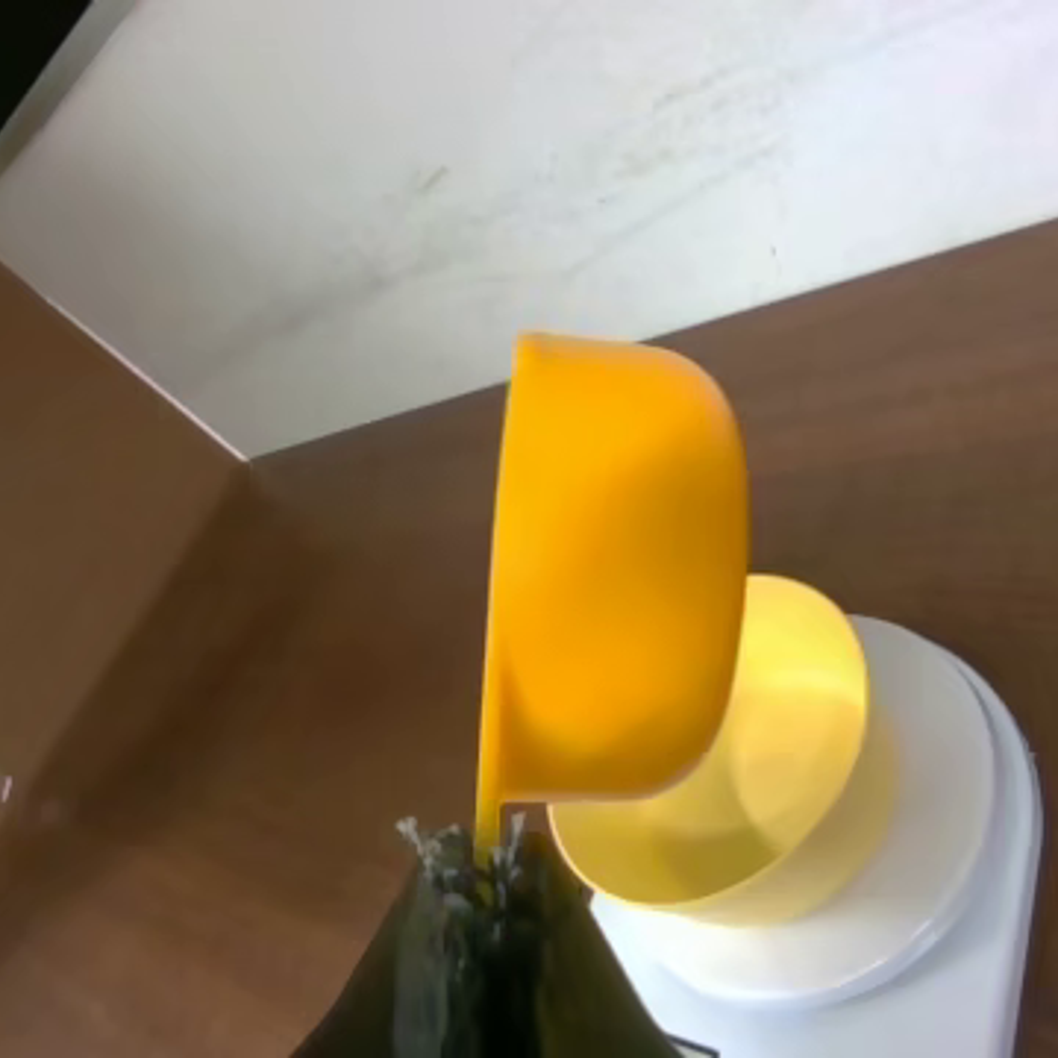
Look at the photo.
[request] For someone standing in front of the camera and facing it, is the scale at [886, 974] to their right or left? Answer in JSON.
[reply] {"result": "left"}
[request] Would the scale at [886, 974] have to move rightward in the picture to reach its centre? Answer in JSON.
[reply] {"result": "no"}
